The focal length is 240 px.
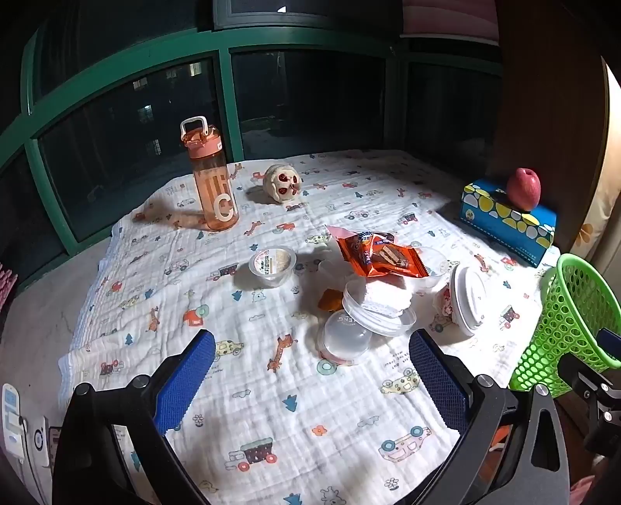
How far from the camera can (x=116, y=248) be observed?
459mm

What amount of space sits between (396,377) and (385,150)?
807 mm

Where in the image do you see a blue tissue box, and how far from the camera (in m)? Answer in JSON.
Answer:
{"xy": [507, 222], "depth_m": 0.344}

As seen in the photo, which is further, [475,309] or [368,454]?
[475,309]

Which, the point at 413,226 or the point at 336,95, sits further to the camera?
the point at 336,95

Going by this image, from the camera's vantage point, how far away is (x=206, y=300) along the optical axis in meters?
0.332

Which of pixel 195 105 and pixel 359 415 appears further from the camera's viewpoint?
pixel 195 105

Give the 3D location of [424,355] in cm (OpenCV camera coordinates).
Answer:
(5.0, 4.0, 9.0)

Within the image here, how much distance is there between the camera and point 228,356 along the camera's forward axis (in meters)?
0.263

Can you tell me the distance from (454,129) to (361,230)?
587mm

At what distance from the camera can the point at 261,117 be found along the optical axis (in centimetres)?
59.6

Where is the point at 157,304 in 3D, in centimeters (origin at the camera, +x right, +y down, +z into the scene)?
(-24.6, 6.5, 32.7)

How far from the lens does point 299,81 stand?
22.41 inches

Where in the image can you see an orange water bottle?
(214, 183)

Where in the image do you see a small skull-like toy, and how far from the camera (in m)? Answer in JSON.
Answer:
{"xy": [281, 185], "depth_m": 0.500}

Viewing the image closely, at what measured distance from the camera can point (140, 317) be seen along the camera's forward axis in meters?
0.308

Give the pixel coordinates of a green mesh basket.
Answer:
(563, 330)

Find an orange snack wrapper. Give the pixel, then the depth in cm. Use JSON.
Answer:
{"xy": [382, 255], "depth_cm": 28.3}

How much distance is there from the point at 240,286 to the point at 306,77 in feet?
2.129

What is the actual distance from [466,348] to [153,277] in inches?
20.05

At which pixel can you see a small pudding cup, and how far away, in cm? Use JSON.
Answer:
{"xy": [272, 266], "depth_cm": 35.0}

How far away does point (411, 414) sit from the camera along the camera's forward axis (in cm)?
19.3

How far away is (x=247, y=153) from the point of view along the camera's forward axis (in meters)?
0.645
